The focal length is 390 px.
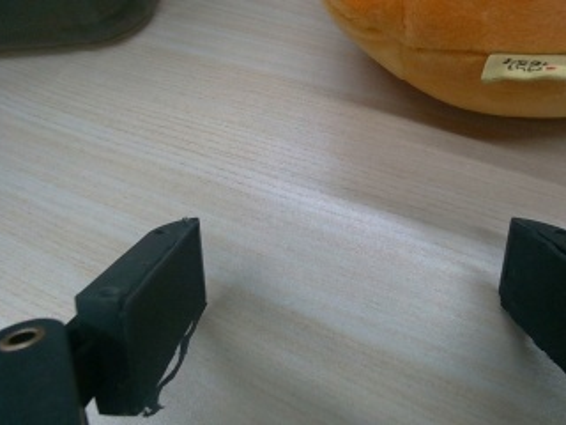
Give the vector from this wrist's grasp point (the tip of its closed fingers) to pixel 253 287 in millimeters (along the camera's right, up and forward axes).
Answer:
(-27, -15, 0)

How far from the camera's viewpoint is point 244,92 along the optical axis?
5.90 inches

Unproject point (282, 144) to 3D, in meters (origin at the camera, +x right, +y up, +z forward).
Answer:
(0.000, 0.024, 0.135)

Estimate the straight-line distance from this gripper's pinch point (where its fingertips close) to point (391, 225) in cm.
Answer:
1.5

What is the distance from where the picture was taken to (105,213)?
13.1cm

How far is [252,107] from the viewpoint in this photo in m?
0.15

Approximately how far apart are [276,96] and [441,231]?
0.257ft

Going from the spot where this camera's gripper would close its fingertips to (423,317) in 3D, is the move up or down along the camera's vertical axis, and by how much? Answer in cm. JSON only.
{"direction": "down", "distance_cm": 2.2}

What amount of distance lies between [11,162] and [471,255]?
0.16 m

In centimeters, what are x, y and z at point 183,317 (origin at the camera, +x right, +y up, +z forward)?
(-2.0, -2.2, 8.1)

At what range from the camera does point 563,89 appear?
91 mm

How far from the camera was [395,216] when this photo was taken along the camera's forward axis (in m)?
0.12

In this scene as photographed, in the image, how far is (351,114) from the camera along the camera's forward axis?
0.452 feet

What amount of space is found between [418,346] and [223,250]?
62 mm

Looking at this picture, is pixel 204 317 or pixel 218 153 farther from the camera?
pixel 218 153

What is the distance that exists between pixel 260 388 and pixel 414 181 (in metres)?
0.08

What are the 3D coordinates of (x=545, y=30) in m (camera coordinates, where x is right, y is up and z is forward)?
(0.059, 0.041, 0.080)

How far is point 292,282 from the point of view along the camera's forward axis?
110mm

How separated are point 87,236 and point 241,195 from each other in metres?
0.05

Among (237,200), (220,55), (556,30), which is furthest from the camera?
(220,55)

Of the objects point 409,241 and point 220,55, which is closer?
point 409,241

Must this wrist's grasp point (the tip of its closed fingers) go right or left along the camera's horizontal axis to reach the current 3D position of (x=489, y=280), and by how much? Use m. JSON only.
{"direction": "right", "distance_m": 0.038}

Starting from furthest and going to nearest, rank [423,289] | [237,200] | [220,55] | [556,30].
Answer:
[220,55] > [237,200] > [423,289] > [556,30]

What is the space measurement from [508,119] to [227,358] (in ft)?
0.39

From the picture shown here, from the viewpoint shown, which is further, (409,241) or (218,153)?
(218,153)

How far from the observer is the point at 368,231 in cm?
11.5

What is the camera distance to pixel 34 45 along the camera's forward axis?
17.9cm
